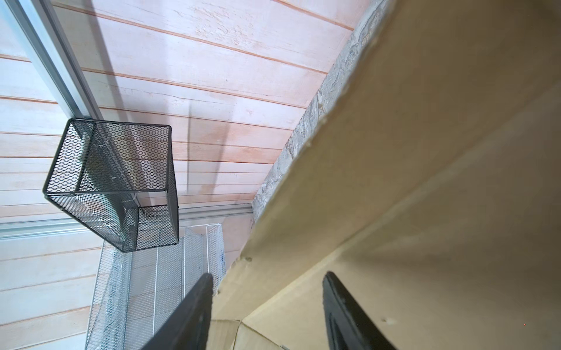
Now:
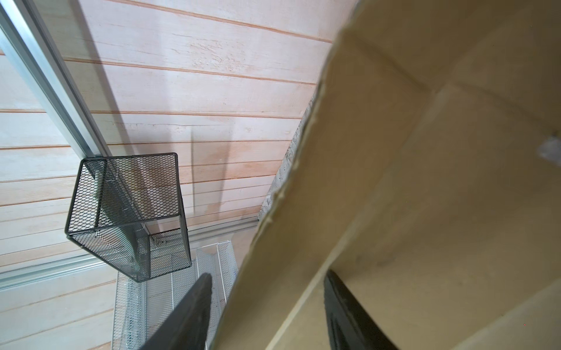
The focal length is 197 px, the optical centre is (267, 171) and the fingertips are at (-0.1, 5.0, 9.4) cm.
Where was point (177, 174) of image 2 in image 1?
[170, 149]
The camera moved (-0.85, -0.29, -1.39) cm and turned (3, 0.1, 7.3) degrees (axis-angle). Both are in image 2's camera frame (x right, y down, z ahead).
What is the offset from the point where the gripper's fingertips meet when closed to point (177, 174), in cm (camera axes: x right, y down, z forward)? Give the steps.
Same point in image 1: (170, 149)
Lens distortion: small
With the camera's turn undone = (170, 149) rotated by (-3, -0.1, -7.3) degrees = (168, 172)
Parallax in x = 168 - 177 = -9 px, too small to triangulate
Estimated depth: about 31.2 cm
Right of the camera = (x - centre x) * depth / focal length = (177 - 267) * 31.2 / 197 = -14.3 cm
Down from the camera = (y - centre y) * depth / focal length = (174 - 171) * 31.2 / 197 = 0.5 cm
From the fingertips = (right, down, depth) - fingertips = (-14.3, 0.5, 31.2) - (-0.1, 5.0, 9.4) = (-14.2, -4.5, 21.8) cm
Would the fingertips close on that exact spot? no
